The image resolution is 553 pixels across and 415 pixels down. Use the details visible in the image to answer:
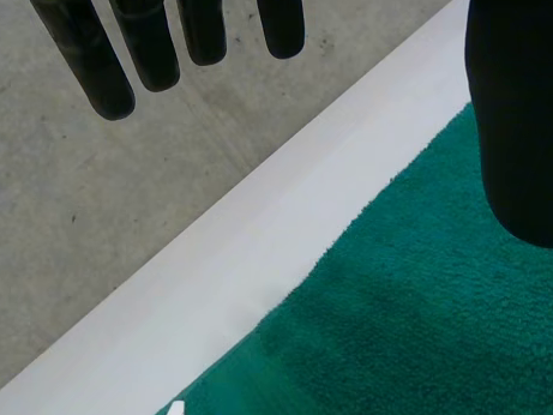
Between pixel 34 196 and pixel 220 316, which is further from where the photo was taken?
pixel 34 196

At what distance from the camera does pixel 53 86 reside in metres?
0.545

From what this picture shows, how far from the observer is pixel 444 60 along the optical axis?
1.671 feet

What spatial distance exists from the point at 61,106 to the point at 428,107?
0.413 meters

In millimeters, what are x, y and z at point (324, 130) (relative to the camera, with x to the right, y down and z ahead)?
(60, -97, 587)

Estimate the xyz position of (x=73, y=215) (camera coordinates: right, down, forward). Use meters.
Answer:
(-0.243, 0.009, 0.566)

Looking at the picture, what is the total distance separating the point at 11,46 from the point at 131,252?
27.6 cm

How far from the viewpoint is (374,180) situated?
36.5 centimetres

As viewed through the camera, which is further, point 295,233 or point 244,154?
point 244,154

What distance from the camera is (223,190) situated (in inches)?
25.19

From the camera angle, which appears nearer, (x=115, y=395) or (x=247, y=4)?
(x=115, y=395)

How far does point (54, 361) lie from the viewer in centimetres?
50.5

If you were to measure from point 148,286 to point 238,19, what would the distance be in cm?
36.8

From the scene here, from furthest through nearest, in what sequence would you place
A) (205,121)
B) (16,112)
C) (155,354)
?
(205,121), (16,112), (155,354)

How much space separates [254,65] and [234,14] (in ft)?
0.235

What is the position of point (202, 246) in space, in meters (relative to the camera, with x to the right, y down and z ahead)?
(-0.079, 0.041, 0.506)

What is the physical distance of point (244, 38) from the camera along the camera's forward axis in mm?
633

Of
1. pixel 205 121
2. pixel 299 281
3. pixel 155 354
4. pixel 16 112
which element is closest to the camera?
pixel 299 281

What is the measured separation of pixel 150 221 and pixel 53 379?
0.214 metres

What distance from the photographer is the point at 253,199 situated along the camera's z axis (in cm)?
53.0

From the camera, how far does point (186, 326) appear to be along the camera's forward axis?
36.1 cm

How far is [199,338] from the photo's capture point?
0.330 m

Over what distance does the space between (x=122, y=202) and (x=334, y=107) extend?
314mm
